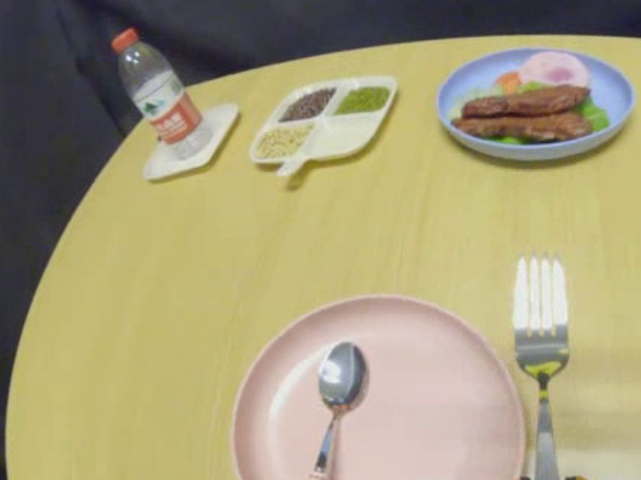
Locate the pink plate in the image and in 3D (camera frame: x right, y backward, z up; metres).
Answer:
[416, 450], at (0.051, -0.270, -0.155)

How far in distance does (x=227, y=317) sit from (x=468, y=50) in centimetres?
48.6

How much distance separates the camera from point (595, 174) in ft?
1.170

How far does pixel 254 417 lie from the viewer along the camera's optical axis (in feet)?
1.044

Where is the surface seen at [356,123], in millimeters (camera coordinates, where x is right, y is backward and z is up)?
(30, -508, 146)

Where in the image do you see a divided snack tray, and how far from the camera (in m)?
(324,119), 0.534 m

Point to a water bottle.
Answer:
(155,93)

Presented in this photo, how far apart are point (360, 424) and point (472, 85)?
0.421 m

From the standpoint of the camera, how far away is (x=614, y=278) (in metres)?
0.287

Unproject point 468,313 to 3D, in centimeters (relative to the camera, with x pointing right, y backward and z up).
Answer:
(10.8, -32.3, -6.2)

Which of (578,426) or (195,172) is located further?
(195,172)

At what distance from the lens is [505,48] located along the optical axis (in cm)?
55.4

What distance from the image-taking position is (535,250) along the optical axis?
33.2 centimetres

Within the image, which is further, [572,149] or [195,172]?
[195,172]

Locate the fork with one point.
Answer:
[539,337]

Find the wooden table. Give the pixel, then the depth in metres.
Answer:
(638, 224), 0.306 metres

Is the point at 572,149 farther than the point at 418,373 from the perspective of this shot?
Yes

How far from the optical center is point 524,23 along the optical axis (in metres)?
0.621

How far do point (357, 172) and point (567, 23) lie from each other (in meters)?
0.465

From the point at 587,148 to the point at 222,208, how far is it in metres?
0.394

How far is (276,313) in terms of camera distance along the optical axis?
40.1 cm

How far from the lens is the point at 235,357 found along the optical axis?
15.41 inches

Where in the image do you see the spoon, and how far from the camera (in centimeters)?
[331, 439], 29.6 centimeters
